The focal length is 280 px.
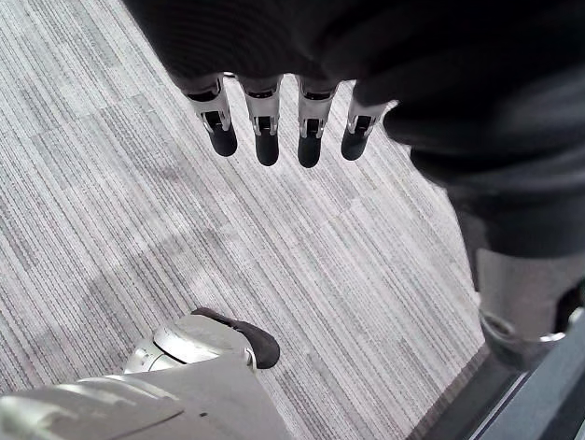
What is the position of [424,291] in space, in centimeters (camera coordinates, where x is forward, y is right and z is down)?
(65.7, 31.2, 17.0)

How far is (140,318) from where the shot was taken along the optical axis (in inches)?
20.43

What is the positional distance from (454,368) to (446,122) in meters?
0.74

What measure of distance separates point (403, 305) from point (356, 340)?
0.14m

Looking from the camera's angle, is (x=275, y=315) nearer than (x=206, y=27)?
No

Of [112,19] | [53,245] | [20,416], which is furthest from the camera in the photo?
[112,19]

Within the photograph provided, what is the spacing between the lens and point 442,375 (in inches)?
24.11

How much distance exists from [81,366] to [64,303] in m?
0.11

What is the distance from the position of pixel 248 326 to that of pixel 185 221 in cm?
25.0

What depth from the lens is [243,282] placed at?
0.58 meters

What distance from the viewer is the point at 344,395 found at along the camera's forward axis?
1.832 feet

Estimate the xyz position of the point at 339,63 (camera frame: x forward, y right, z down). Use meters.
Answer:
(0.067, 0.011, -0.036)

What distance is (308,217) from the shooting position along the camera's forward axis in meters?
0.65

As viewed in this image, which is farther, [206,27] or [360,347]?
[360,347]

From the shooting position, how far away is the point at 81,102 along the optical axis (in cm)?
60.0

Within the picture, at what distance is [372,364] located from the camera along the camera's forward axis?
1.926 feet

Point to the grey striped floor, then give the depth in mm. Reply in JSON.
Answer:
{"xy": [104, 182], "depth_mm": 571}

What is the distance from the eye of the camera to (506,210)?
6.6cm
